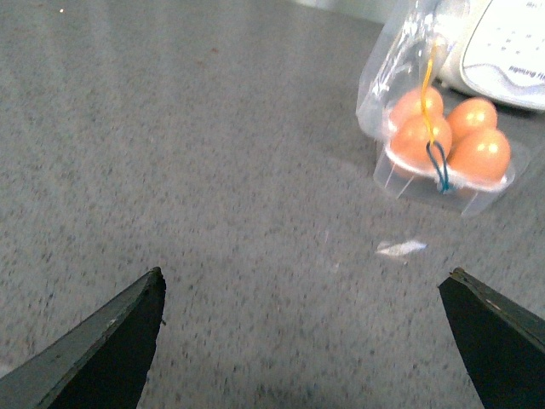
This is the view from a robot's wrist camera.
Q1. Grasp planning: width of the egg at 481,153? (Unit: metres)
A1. Roughly 0.039 metres

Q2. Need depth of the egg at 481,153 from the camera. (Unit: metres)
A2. Roughly 0.244 metres

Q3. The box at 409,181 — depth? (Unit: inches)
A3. Roughly 10.2 inches

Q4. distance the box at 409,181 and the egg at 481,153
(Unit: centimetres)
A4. Roughly 5.3 centimetres

